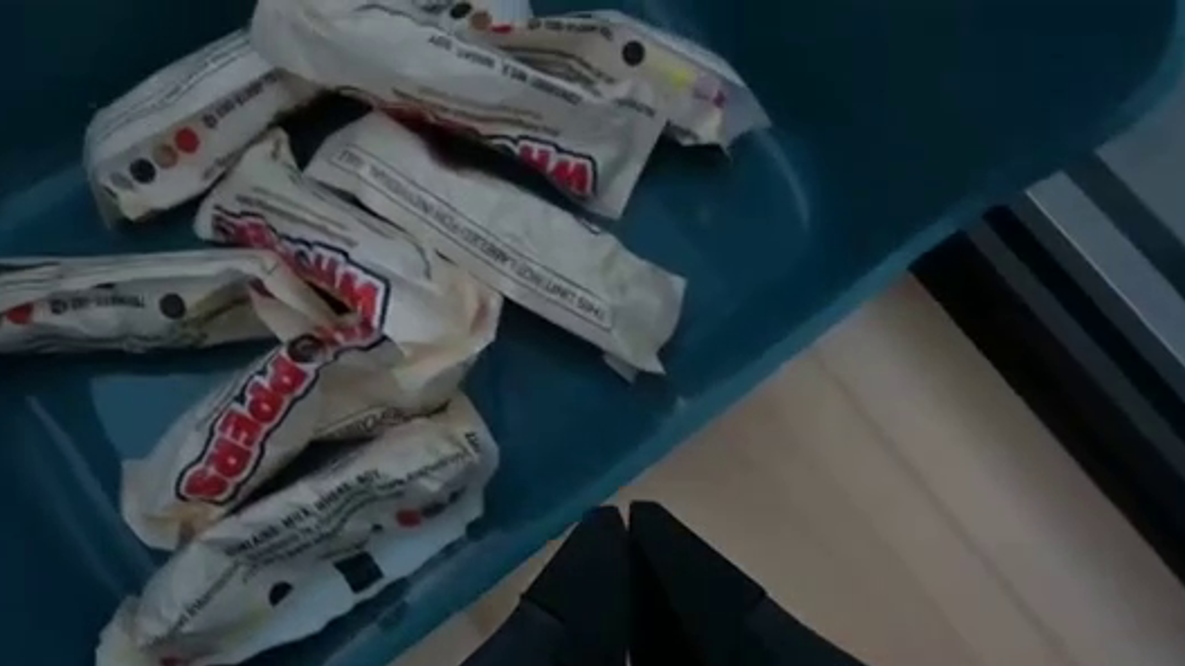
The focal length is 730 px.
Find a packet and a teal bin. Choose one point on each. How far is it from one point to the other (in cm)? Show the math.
Packet: at (561, 268), depth ≈ 15.2 cm
Teal bin: at (936, 97), depth ≈ 13.6 cm
Offset in the image plane ≈ 7.6 cm
Depth offset = 15.2 − 13.6 = 1.6 cm
Straight-line distance = √(offset in the image plane² + depth offset²) = √(7.6² + 1.6²) = 7.8 cm
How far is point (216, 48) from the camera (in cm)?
15.1
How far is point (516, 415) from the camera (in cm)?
15.8
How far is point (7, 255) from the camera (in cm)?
15.4
